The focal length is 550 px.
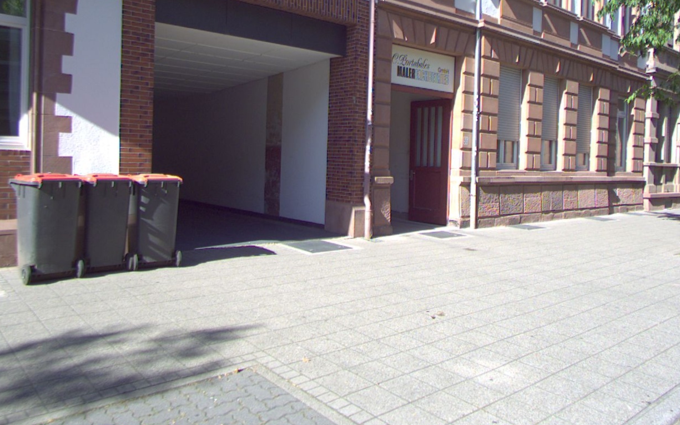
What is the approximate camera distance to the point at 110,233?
6.05m

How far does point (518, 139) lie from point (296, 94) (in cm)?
552

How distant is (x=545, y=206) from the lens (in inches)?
528

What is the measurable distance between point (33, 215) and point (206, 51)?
4875 millimetres

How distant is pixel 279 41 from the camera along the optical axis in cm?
861

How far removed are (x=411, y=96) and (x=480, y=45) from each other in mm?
1931

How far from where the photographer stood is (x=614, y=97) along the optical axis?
1585 cm

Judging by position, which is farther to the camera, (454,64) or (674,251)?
(454,64)

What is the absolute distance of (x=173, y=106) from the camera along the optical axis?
15.1 m

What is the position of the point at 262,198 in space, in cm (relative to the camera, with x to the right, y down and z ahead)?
(-168, -30, 1187)

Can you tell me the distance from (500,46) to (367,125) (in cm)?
423

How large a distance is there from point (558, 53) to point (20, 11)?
11.6m

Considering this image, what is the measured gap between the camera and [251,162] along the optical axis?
39.7ft

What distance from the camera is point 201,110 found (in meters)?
13.8

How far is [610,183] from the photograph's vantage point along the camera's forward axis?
51.9ft

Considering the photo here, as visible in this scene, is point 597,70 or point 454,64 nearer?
point 454,64

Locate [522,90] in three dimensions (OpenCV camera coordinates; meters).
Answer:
(4.24, -2.74, 12.80)

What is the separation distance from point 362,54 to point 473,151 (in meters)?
3.60

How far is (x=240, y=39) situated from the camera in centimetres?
851

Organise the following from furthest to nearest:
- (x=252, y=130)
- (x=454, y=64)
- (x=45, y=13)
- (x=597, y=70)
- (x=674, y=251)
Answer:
(x=597, y=70) > (x=252, y=130) > (x=454, y=64) > (x=674, y=251) > (x=45, y=13)

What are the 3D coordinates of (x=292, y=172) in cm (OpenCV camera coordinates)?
(-96, -79, 1101)

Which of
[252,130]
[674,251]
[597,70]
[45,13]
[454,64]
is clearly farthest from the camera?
[597,70]

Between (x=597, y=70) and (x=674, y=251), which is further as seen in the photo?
(x=597, y=70)
